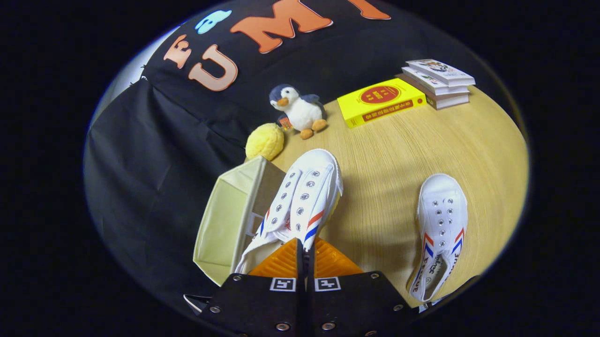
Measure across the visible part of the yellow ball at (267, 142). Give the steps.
True size ≈ 13.8 cm
Edge pixels: (246, 142), (284, 142)
Size in the image = 284 - 246 = 38 px
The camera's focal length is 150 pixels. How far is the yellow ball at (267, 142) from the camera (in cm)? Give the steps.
Distance = focal length * true size / size in the image = 150 * 13.8 / 38 = 54.5 cm
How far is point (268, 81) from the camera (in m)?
0.603
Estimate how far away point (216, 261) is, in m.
0.266
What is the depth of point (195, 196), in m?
0.731
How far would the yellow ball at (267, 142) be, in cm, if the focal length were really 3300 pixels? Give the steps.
Distance = focal length * true size / size in the image = 3300 * 13.8 / 38 = 1198.4 cm
